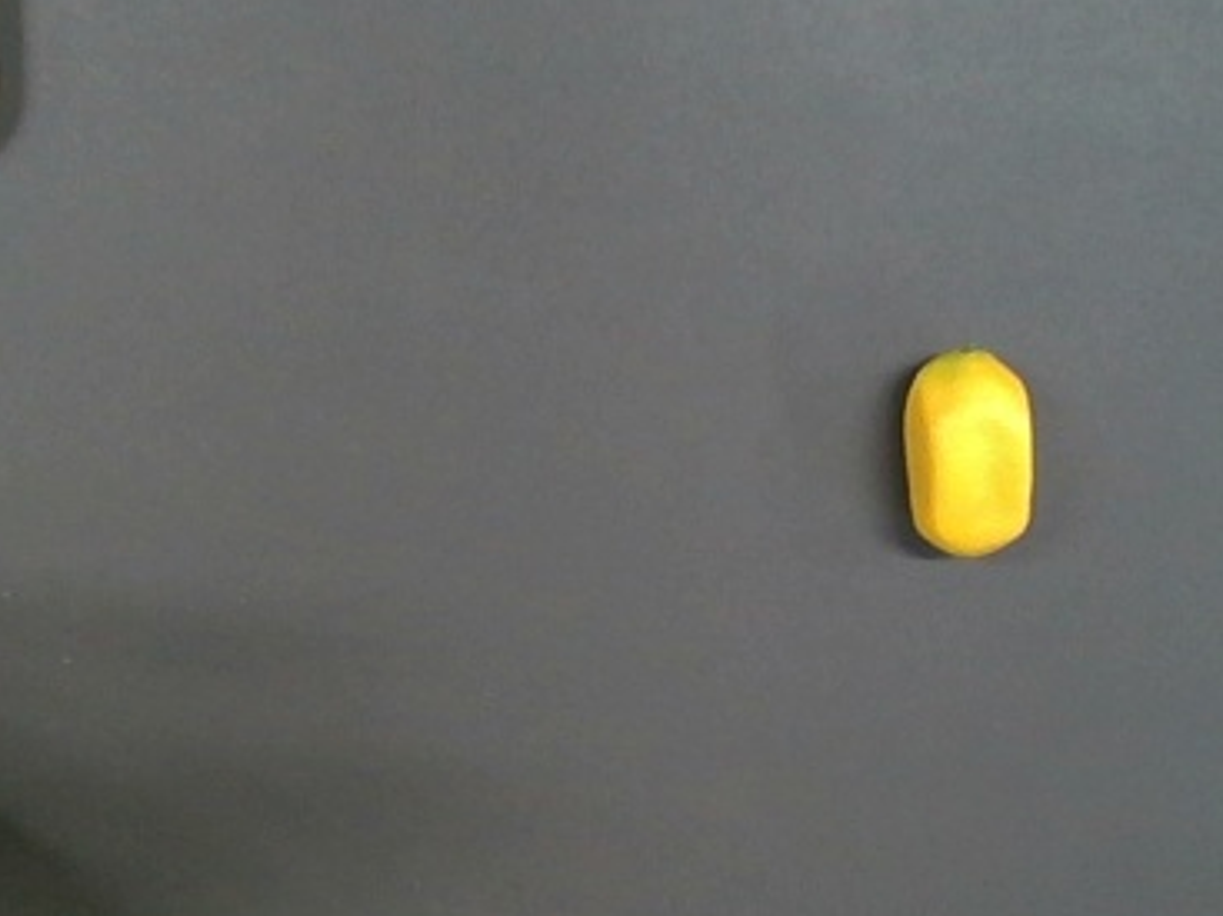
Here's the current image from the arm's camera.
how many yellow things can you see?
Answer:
there's just one yellow thing.
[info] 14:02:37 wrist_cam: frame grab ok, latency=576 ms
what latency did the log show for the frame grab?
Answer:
the log shows a latency of 576 ms.
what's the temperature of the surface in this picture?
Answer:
i can't tell how warm or cold the surface is from a photo.
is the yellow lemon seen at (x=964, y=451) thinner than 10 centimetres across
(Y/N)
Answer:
Y
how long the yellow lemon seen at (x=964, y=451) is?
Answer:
About 8.1 centimetres
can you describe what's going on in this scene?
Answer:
a yellow, rounded oblong thing that looks like a fruit is lying on a plain grey surface, over on the right side. there's a bit of something dark at the top left edge, and the lower left is in shadow. the rest of the surface is mostly empty.
